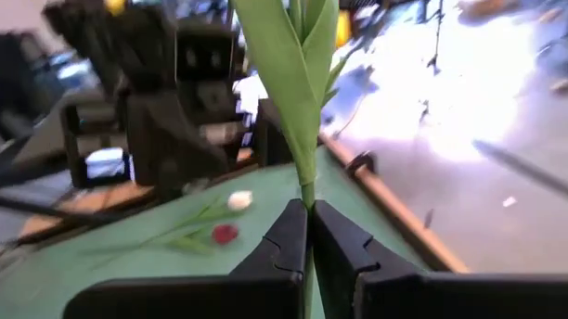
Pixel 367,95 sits 2.786 m from the camera.
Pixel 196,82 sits 0.221 m from the camera.
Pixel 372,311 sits 0.053 m from the camera.
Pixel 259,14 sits 0.089 m from the camera.
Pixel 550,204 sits 1.477 m from the camera.
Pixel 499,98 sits 2.306 m from the camera.
